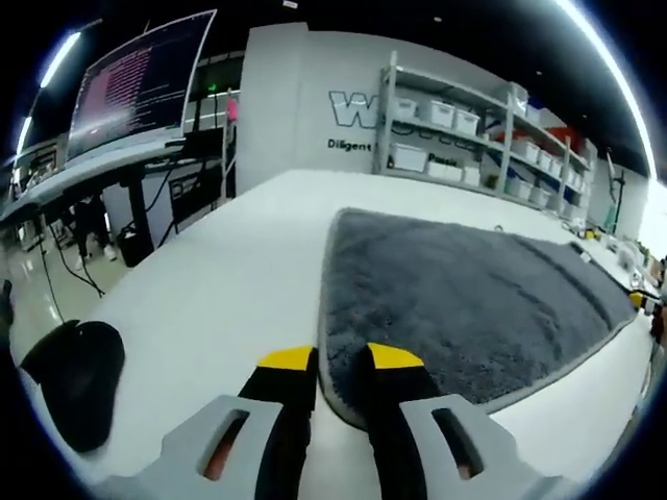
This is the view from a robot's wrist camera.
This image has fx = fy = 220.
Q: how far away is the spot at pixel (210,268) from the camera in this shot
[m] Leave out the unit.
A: 0.190
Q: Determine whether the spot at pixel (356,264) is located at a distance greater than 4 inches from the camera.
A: Yes.
